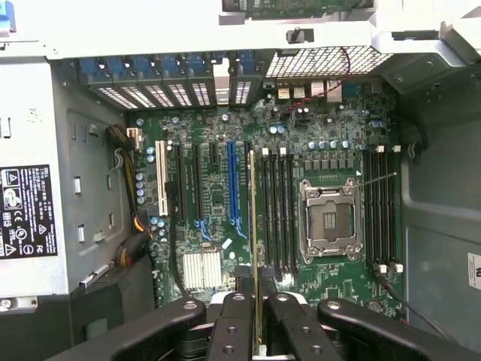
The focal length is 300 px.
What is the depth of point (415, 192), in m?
0.346
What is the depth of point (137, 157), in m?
0.351
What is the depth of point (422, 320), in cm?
33.8
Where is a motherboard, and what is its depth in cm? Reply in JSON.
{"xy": [321, 157], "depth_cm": 36.0}
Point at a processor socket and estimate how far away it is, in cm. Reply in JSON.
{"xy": [329, 210], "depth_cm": 36.0}
